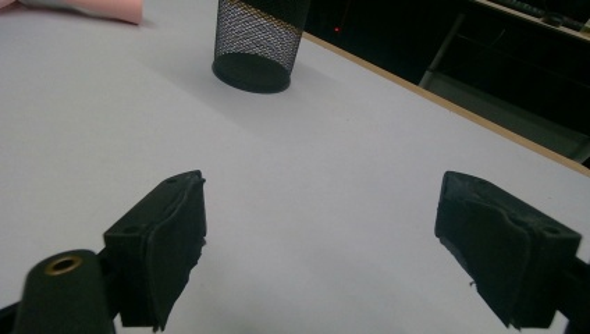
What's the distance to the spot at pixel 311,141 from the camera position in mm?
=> I'd say 257 millimetres.
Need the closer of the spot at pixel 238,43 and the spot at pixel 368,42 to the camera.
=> The spot at pixel 238,43, I think.
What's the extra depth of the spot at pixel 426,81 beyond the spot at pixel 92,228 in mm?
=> by 1397 millimetres
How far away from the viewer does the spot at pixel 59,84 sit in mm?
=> Roughly 228 millimetres from the viewpoint.
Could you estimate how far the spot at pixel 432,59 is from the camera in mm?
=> 1494 millimetres, roughly.
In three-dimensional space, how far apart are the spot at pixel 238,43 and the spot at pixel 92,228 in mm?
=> Best guess: 193 millimetres.
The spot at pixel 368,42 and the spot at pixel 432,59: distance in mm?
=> Around 354 millimetres.
